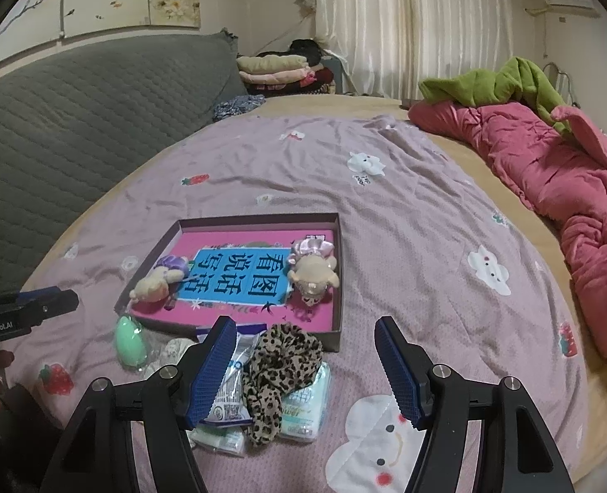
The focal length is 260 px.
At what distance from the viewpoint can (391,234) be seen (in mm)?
395

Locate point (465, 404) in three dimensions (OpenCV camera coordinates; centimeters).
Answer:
(4.7, 4.6, 5.3)

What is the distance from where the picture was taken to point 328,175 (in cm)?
55.9

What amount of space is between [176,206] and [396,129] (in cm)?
67.0

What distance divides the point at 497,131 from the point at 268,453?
967 mm

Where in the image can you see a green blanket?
[507, 81]

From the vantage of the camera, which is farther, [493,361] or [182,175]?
[182,175]

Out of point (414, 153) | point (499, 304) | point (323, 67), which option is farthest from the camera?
point (323, 67)

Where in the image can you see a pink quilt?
[561, 176]

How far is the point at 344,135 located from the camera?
75.8 centimetres

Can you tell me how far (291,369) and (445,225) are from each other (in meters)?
0.361

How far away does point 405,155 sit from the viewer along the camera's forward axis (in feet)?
1.982

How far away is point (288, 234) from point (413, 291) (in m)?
0.220

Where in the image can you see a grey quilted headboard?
(63,135)

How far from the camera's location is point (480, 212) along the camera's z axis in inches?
16.91

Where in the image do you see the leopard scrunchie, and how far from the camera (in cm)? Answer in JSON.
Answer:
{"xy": [281, 371], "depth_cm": 19.5}

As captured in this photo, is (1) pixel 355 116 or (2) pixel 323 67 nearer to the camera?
(1) pixel 355 116

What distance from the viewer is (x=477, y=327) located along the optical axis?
10.04 inches

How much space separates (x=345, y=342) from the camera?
0.869ft

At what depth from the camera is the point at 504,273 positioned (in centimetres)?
30.8

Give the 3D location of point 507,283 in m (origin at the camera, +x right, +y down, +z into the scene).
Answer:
(0.306, 0.054, 0.293)
